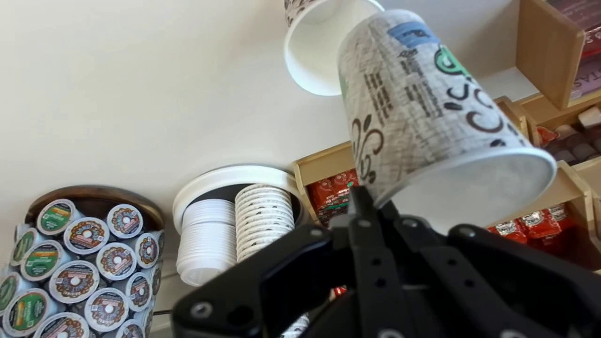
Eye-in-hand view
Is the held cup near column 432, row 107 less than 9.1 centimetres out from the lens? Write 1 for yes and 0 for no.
0
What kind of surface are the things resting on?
They are on a plain white surface, like a counter or tabletop.
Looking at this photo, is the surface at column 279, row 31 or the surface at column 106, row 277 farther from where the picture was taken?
The surface at column 106, row 277
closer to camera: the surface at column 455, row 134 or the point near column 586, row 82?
The surface at column 455, row 134
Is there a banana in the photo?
No, there isn't one.
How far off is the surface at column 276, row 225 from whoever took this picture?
49 centimetres
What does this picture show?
A black gripper holds a printed paper cup above a white surface with coffee pods, stacked lids, another cup and wooden compartments of packets.
